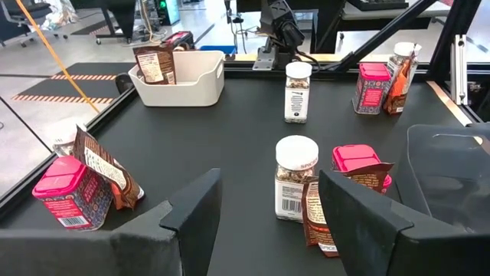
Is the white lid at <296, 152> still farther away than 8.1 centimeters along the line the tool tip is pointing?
Yes.

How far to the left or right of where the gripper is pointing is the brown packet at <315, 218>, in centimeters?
6.1 centimeters to the right.

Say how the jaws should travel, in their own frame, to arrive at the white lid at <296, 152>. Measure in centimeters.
4.2 centimeters to the right, 4.7 centimeters down, 14.6 centimeters forward.

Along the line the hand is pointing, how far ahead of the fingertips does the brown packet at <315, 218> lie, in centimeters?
11.7 centimeters.

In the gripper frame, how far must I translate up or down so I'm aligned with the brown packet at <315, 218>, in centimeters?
10.8 centimeters down.

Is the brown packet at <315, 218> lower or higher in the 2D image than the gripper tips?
Lower.

